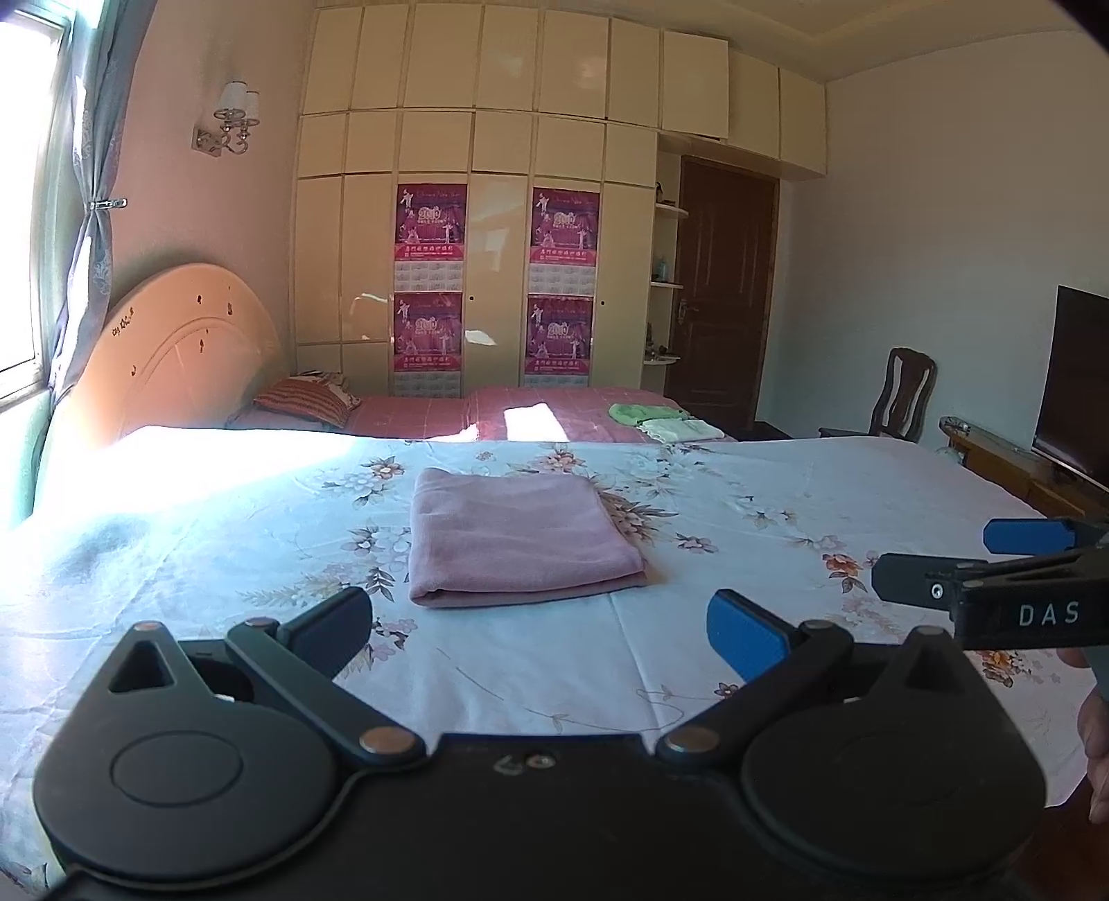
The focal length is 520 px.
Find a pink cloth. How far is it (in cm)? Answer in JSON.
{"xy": [517, 538], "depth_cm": 57.2}
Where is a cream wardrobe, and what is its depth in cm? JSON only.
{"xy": [486, 264], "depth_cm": 270.0}
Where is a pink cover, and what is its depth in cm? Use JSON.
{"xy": [486, 416], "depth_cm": 202.2}
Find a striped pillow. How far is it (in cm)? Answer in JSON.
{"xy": [309, 400], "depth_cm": 192.1}
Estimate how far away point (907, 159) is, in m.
1.989
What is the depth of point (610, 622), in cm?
48.4
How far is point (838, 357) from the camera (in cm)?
294.3
